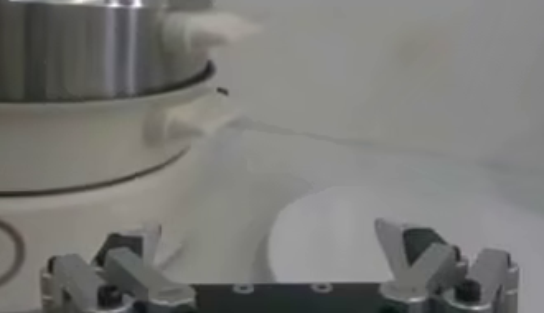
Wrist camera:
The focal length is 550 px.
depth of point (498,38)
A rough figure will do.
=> around 0.71 m
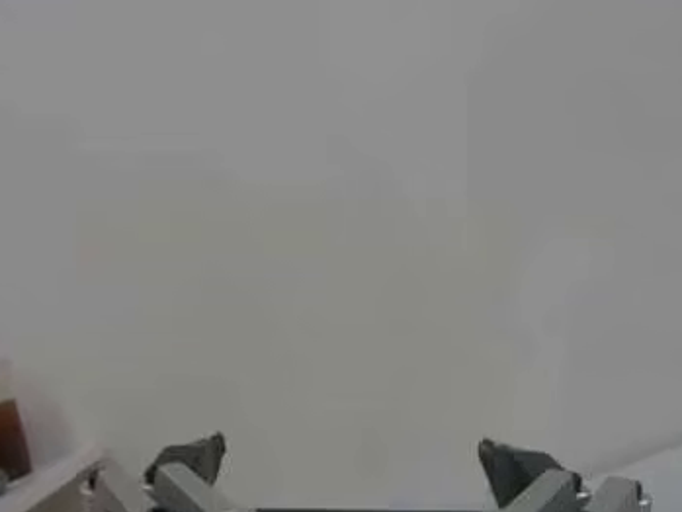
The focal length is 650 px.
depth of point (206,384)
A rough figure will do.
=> around 0.69 m
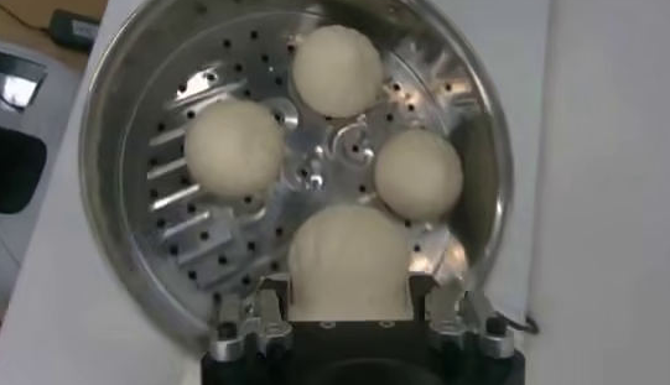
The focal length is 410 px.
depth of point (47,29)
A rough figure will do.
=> around 1.08 m
